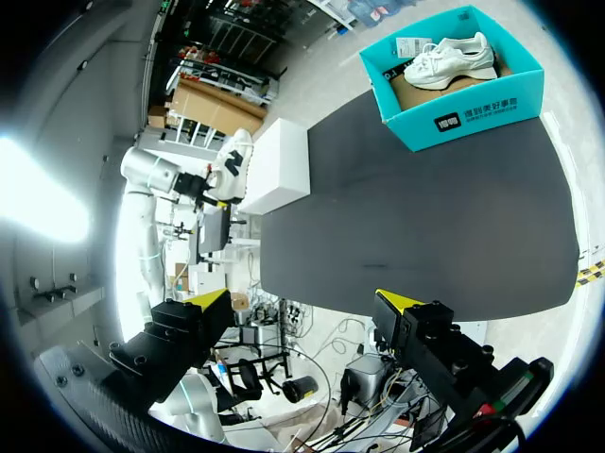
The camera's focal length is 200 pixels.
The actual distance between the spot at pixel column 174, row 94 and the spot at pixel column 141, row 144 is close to 2.2 metres.
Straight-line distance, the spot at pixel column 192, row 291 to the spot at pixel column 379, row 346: 3.9 metres.
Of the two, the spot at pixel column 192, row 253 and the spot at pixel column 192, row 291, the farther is the spot at pixel column 192, row 291.
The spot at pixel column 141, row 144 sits 3.4 metres from the camera.
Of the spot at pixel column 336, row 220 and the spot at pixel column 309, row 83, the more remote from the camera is the spot at pixel column 309, row 83.
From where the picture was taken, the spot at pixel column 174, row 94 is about 2.3 metres away.
